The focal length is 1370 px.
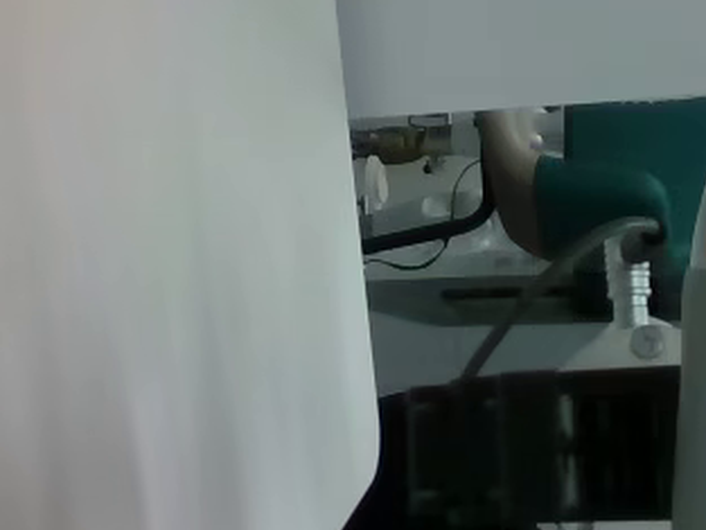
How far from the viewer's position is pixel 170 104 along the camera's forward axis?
20.91 inches

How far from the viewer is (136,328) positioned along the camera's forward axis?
495mm

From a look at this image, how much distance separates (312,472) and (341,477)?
50 mm

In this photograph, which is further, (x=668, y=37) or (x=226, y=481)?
(x=668, y=37)

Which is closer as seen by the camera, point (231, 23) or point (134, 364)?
point (134, 364)

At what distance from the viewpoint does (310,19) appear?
708 millimetres

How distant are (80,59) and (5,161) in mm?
62

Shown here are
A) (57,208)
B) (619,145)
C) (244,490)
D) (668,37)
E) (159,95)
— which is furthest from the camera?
(619,145)

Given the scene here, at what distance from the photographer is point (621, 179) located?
133.0 cm

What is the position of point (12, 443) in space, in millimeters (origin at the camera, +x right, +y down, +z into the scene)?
(-100, 53, 411)

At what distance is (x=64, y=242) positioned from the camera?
1.459 ft

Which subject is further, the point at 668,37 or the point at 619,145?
the point at 619,145

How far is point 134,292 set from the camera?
49.4cm

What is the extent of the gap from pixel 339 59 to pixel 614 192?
630 mm

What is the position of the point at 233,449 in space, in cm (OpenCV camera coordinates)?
(-5.0, 7.8, 58.2)

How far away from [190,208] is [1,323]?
0.498 feet

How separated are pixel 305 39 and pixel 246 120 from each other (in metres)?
0.104

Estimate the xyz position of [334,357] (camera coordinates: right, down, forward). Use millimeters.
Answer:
(-10, 49, 729)

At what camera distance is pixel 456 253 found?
201.0 cm

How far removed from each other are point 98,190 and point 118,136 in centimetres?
2.7

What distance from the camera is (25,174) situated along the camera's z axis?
423 mm

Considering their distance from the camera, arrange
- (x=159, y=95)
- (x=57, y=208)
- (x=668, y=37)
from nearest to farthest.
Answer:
(x=57, y=208) → (x=159, y=95) → (x=668, y=37)

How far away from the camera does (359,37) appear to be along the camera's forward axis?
2.569 feet
